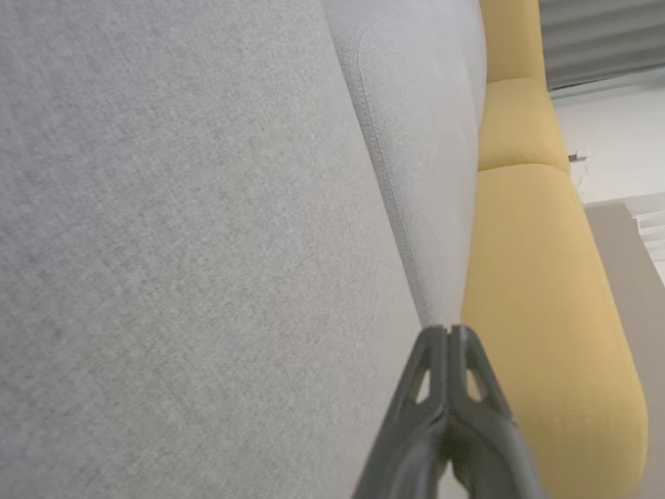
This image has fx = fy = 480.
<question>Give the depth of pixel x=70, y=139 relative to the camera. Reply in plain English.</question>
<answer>The depth is 166 mm.</answer>
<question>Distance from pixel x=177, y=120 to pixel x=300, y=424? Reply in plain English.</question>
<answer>The distance is about 148 mm.</answer>
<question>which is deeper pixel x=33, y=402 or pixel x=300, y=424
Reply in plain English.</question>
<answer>Looks like pixel x=300, y=424.</answer>
